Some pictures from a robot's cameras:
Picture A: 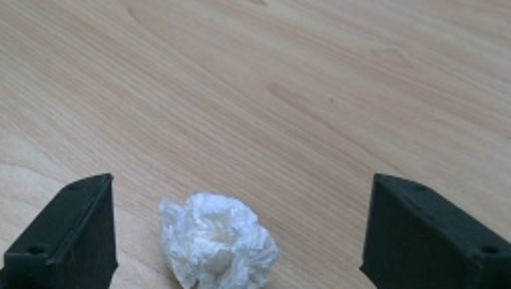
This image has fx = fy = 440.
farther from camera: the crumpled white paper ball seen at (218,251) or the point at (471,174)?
the point at (471,174)

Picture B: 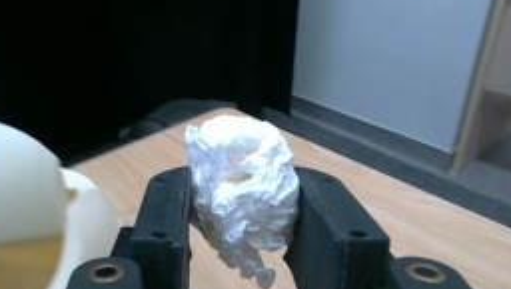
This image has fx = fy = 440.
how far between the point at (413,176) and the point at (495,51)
47.8 centimeters

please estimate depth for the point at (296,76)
203.0 centimeters

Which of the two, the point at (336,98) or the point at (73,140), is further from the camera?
the point at (336,98)

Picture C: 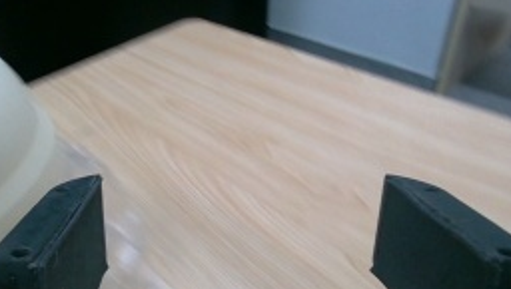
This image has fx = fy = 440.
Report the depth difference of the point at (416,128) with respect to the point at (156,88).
-8.1 centimeters

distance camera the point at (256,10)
161.3 centimeters

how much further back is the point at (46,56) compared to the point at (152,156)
96.5 centimeters

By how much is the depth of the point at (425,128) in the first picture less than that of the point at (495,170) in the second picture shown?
144.4 centimeters

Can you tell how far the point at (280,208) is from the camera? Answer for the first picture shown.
17.6 centimeters

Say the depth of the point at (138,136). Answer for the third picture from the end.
18.7 centimeters

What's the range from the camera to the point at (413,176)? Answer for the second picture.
164.0 centimeters

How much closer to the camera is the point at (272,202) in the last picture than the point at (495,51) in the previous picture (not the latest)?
108.8 centimeters

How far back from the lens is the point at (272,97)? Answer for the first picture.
21.2 centimeters

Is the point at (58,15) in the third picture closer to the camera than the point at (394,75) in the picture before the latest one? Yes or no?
yes

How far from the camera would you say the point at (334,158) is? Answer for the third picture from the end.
19.4 centimeters

